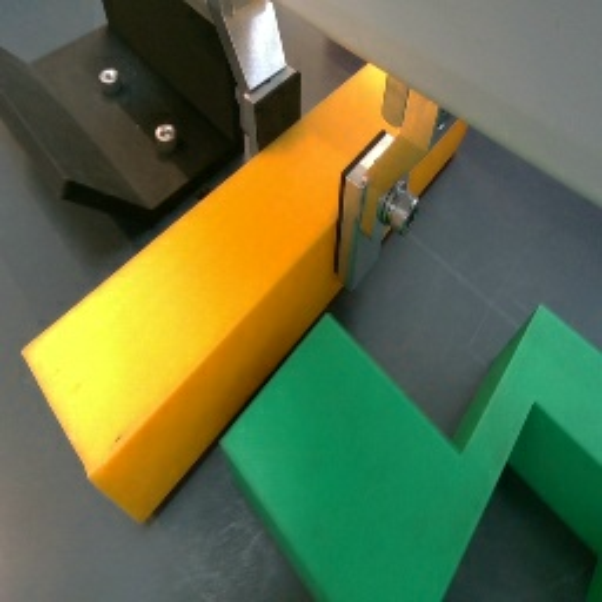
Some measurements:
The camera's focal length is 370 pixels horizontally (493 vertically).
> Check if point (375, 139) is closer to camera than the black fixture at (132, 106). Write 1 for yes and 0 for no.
1
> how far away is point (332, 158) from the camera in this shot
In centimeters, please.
Approx. 13.1 cm.
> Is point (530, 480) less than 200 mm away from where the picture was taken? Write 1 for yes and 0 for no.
1
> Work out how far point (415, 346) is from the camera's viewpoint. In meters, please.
Approx. 0.149 m.
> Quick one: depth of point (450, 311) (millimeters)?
Approx. 157 mm.
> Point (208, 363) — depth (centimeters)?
Approx. 9.7 cm.
